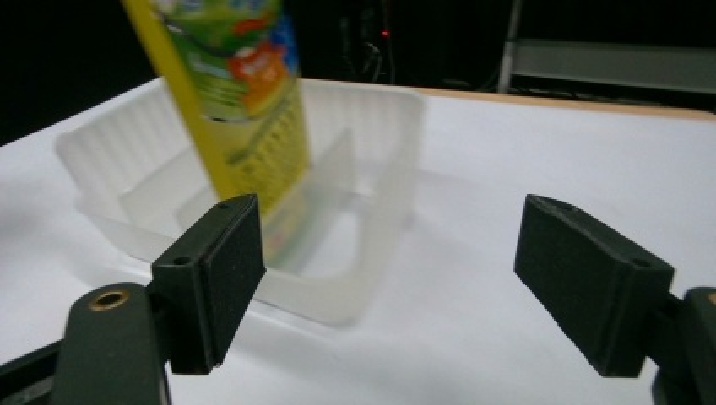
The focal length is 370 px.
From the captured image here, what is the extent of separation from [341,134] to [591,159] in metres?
0.225

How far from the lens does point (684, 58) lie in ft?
4.330

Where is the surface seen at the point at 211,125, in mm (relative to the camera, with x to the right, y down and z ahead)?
(-72, -38, 181)

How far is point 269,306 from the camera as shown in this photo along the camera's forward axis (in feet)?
0.767

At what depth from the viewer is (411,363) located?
197mm

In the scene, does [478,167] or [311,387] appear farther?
[478,167]

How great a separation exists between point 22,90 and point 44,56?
109 mm

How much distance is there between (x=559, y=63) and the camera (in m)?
1.496

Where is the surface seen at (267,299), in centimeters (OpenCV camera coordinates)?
(-5.6, 6.1, 22.8)

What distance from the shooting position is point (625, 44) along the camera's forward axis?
54.54 inches

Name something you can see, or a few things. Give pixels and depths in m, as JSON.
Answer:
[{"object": "pouch", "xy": [230, 93], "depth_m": 0.181}]

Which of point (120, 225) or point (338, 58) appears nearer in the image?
point (120, 225)

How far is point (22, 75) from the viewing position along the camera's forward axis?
3.101ft

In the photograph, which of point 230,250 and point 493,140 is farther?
point 493,140

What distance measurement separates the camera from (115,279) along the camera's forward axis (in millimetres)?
265

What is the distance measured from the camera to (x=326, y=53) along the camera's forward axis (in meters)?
1.593

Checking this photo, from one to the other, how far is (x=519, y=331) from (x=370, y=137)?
0.164 metres

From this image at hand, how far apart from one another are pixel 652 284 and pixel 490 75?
1.874 meters
